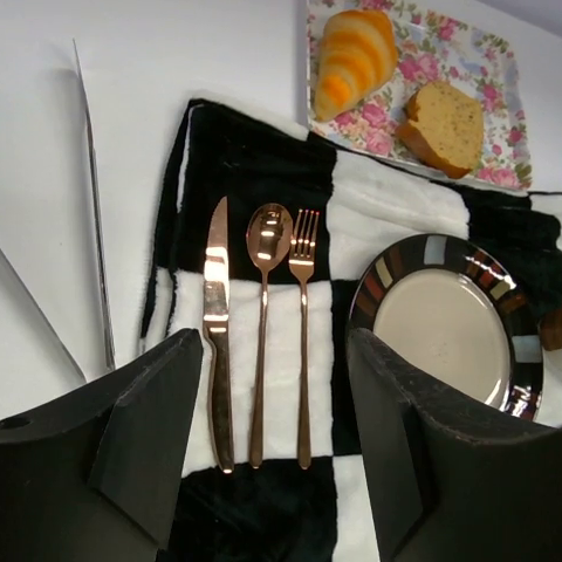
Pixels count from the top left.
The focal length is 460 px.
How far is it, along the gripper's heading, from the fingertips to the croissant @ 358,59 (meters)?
Roughly 0.361 meters.
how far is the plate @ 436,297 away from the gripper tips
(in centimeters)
The fingertips are 32.3 centimeters from the plate @ 436,297.
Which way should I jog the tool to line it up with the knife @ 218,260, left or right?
Should be left.
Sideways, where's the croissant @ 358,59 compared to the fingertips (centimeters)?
Roughly 7.2 centimeters to the right for the croissant @ 358,59.
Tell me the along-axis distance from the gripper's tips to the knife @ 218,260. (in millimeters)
Approx. 164 millimeters.
